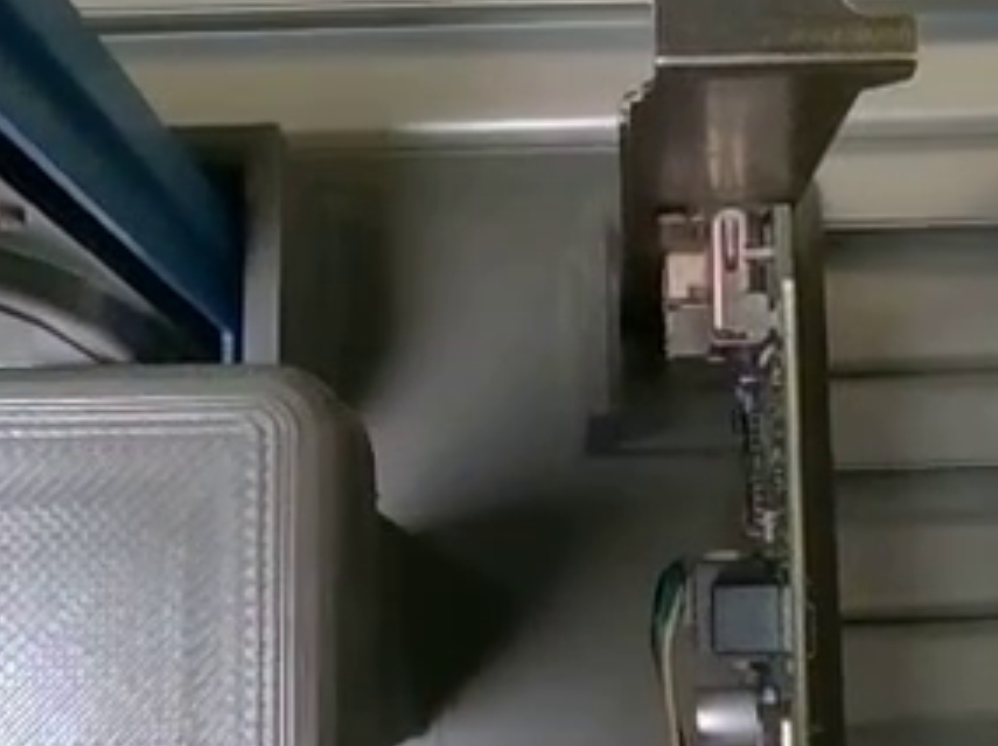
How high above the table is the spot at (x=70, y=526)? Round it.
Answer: roughly 14 cm
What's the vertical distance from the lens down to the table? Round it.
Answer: roughly 21 cm
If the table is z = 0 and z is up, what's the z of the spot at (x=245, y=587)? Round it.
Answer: roughly 14 cm
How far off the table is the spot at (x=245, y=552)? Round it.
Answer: roughly 14 cm
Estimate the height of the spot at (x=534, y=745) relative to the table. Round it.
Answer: roughly 0 cm
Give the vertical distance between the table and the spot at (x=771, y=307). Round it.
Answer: roughly 8 cm
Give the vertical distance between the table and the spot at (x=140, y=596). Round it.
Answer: roughly 14 cm
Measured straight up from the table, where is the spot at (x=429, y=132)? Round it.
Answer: roughly 0 cm
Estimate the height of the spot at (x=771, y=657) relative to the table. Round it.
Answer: roughly 7 cm
